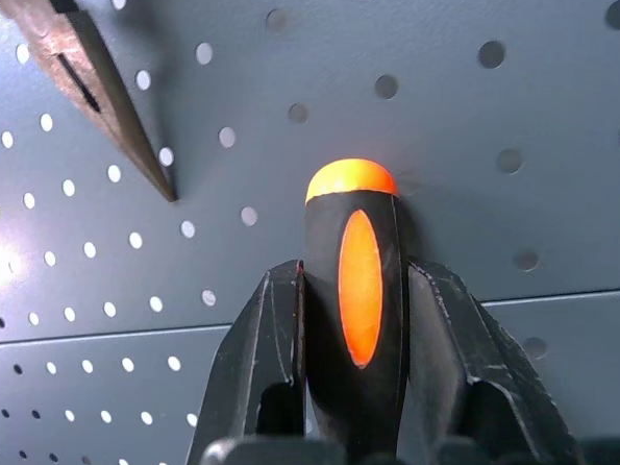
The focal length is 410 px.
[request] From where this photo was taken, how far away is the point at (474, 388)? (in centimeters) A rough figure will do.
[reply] 6 centimeters
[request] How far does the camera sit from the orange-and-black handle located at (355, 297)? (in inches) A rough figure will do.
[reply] 3 inches
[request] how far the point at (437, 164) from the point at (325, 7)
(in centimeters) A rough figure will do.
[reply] 5 centimeters
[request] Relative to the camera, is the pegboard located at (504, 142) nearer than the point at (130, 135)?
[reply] Yes
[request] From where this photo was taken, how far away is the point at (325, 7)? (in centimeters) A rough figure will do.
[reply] 11 centimeters
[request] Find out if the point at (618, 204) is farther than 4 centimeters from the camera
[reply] Yes
